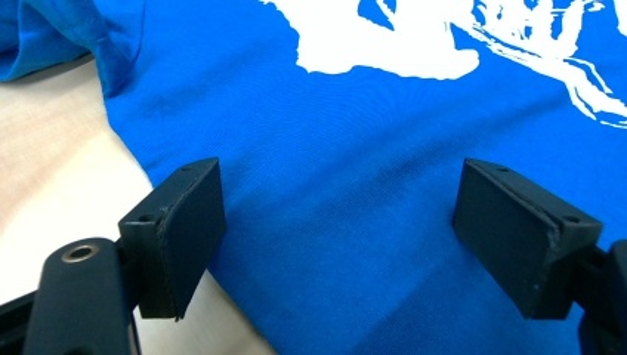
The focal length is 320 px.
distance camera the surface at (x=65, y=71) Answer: About 13.2 cm.
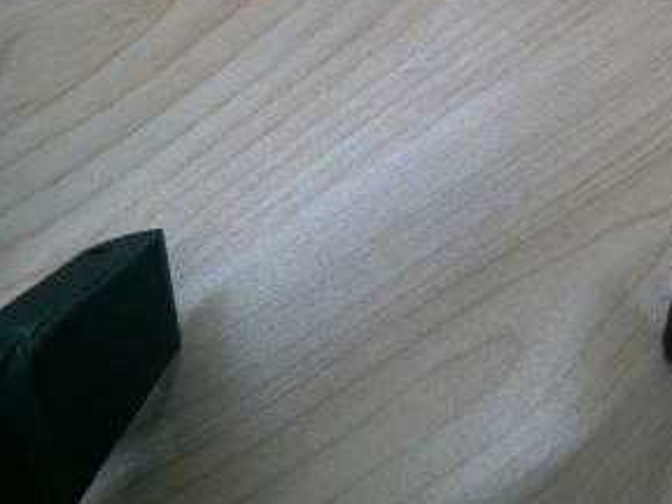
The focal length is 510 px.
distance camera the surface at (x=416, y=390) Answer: About 9.0 cm.
